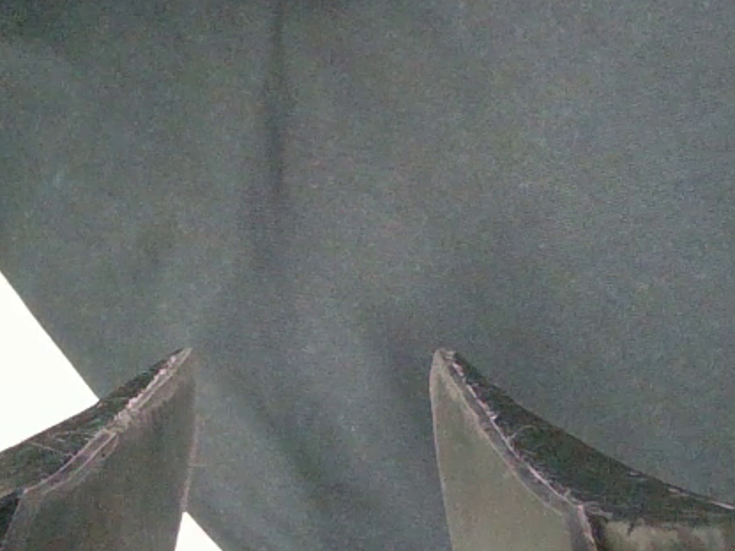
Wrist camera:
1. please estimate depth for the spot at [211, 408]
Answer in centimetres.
It's roughly 24.2 cm from the lens.
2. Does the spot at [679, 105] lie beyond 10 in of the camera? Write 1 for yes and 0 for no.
0
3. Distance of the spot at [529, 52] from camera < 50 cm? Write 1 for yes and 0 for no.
1
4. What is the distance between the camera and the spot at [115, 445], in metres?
Roughly 0.094 m from the viewpoint.
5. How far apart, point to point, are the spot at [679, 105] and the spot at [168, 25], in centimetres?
15.7 cm or so.
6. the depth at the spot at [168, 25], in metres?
I'd say 0.212 m.
